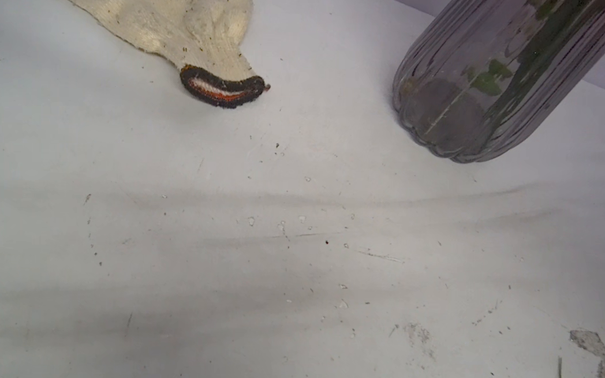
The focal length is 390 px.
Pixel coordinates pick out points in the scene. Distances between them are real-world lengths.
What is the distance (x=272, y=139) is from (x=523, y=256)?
0.186 meters

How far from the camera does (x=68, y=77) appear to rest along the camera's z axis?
0.786 ft

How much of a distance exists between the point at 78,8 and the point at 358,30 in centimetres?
23.2

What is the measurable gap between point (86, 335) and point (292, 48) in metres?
0.257

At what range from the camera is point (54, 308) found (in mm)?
164

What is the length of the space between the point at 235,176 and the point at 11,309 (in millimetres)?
143

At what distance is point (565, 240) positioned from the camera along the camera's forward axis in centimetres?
32.3

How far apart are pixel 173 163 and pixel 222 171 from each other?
31 mm

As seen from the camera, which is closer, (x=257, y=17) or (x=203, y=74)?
(x=203, y=74)

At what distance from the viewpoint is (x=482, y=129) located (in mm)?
306

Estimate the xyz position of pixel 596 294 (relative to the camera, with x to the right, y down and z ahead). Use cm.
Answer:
(19.1, 7.0, 30.5)

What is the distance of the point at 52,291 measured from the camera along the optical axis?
0.548 feet

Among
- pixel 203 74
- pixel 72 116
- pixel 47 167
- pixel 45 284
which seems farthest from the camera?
pixel 203 74

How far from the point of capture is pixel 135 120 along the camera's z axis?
241mm

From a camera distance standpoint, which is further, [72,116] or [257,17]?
[257,17]

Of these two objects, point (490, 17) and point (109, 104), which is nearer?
point (109, 104)

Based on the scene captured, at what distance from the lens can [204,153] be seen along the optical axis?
247 mm

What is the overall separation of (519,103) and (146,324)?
264 mm

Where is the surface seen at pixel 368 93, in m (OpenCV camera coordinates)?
(0.046, -0.068, 0.337)

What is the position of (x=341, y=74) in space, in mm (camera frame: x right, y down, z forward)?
(26, -83, 338)

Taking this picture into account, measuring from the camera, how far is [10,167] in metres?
0.192

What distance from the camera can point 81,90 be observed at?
0.238 m

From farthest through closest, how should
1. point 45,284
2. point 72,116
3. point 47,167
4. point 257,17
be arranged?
point 257,17
point 72,116
point 47,167
point 45,284
